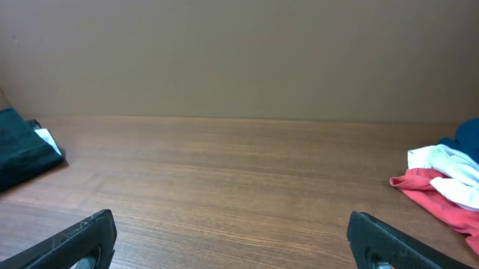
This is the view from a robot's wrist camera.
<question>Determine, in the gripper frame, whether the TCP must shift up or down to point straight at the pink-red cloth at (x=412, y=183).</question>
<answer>Down.</answer>
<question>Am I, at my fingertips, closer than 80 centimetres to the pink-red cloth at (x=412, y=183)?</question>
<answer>Yes.</answer>
